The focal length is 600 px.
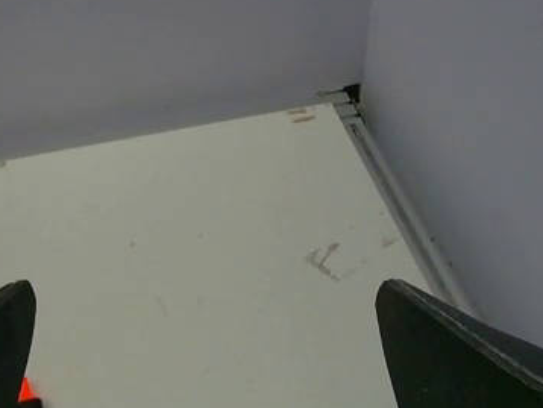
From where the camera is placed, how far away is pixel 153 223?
66.8 cm

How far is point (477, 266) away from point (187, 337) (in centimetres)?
29.5

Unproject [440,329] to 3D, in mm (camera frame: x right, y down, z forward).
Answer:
(30, 23, 112)

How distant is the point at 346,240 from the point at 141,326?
0.233m

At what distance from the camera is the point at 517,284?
552 millimetres

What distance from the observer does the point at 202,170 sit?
728 millimetres

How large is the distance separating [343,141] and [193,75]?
0.698 ft

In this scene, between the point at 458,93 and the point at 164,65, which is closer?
the point at 458,93

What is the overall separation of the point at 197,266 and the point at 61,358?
16.4cm

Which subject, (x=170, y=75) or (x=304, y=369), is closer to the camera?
(x=304, y=369)

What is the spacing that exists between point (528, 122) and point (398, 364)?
41.6 cm

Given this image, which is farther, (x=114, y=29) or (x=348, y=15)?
(x=348, y=15)

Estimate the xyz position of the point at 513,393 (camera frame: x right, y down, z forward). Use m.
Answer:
(0.033, 0.026, 0.087)

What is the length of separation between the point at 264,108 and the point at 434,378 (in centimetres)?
74.1

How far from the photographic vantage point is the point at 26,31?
670 mm

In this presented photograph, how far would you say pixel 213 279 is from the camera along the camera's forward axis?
2.006ft

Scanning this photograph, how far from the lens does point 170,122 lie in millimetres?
810

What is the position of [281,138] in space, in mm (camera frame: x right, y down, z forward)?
(11, -83, 768)

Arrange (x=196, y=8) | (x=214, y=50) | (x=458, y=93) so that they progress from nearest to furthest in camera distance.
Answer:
(x=458, y=93)
(x=196, y=8)
(x=214, y=50)

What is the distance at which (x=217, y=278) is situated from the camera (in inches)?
24.14

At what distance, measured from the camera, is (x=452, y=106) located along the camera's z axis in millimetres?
614

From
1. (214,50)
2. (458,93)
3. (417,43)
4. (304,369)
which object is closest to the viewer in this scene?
(304,369)

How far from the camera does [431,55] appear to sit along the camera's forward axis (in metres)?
0.636
